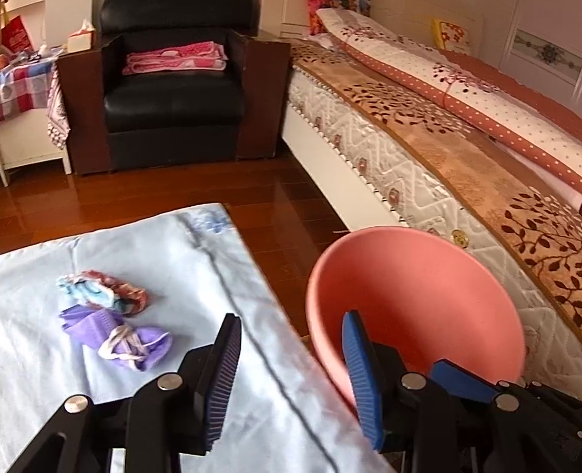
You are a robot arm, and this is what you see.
How far is the purple crumpled wad at pixel <117, 339> from the black armchair at pixel <175, 86>?
(a) 67.0 in (b) 30.9 in (c) 45.5 in
-> c
the depth at point <323, 412>?
(a) 8.4 in (b) 5.7 in
-> a
Looking at this photo, what's the depth of the multicoloured wad at pixel <106, 291>?
(a) 45.2 in (b) 9.5 in (c) 20.7 in (d) 4.4 in
-> b
Does point <330, 83> appear deeper in the image than point <100, 318>?
(a) No (b) Yes
-> b
Give the depth of the purple crumpled wad at pixel <117, 339> relative to the camera.
(a) 5.6 in (b) 8.5 in (c) 3.7 in (d) 2.4 in
-> b
How far do you reckon the bed at pixel <475, 165> is from the multicoloured wad at pixel <106, 291>?
(a) 16.9 in (b) 26.9 in (c) 68.1 in (d) 42.8 in
-> b
